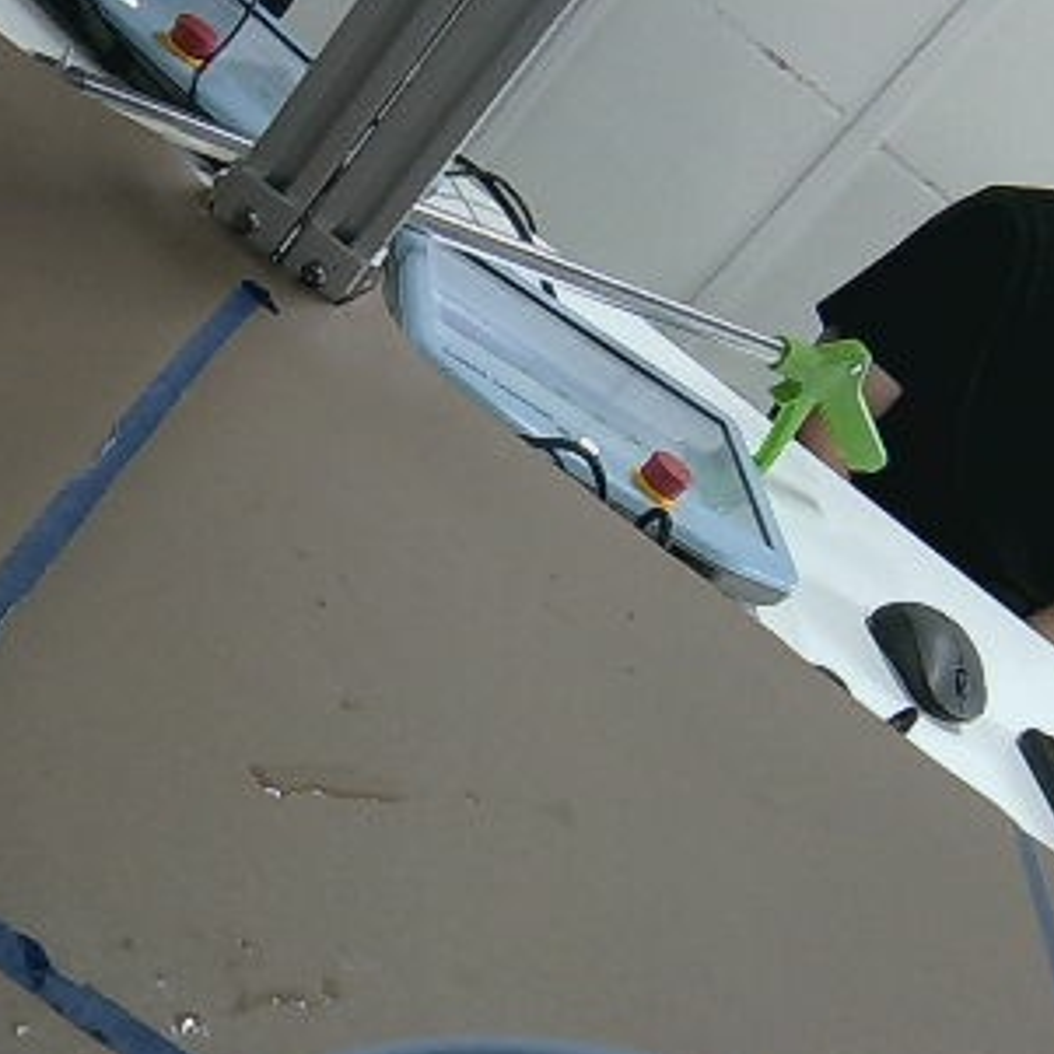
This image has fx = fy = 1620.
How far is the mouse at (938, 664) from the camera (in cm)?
108.4
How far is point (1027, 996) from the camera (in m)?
0.582
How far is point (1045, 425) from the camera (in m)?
1.664
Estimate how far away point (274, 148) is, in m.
0.602
